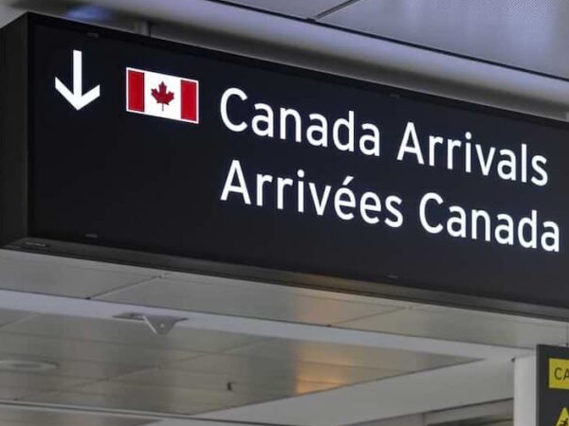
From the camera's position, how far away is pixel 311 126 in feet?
11.6

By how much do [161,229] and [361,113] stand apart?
58 cm

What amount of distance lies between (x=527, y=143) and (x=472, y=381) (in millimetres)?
6345

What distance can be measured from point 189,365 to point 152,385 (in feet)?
3.04

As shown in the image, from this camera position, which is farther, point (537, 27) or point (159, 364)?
point (159, 364)

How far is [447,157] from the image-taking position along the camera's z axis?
3714 millimetres

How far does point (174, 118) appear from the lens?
340 centimetres

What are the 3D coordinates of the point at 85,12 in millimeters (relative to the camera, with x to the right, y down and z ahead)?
(-481, -486, 3801)

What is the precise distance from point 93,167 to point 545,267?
1.17 meters

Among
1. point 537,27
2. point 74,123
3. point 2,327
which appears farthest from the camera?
point 2,327

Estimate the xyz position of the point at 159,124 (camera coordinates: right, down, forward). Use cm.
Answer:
(-27, -19, 339)

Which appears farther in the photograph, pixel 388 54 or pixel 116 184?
pixel 388 54

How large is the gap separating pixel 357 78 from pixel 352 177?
0.58 meters

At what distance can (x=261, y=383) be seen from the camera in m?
10.3

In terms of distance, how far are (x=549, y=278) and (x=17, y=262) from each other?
3375mm

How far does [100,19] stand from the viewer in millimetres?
3840

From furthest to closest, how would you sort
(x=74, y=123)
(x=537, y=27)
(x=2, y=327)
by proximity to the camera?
1. (x=2, y=327)
2. (x=537, y=27)
3. (x=74, y=123)

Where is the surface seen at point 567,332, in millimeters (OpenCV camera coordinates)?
(1516, 643, 8378)

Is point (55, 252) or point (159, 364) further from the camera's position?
point (159, 364)

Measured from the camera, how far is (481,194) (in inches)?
147

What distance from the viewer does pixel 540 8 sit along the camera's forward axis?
3740mm

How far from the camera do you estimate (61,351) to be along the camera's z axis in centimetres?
901

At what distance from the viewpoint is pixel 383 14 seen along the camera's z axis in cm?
379
